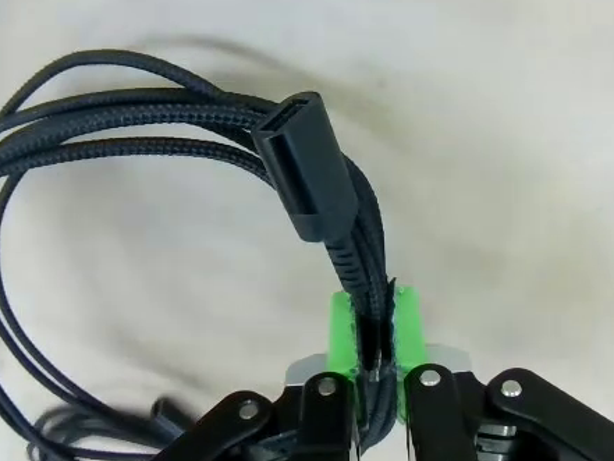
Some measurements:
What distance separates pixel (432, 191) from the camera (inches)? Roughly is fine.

7 inches

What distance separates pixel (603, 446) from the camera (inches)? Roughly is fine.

3 inches

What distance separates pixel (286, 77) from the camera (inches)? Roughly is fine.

6 inches

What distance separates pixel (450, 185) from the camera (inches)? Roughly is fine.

7 inches

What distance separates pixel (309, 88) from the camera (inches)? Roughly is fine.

6 inches

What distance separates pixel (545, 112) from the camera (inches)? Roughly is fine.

6 inches

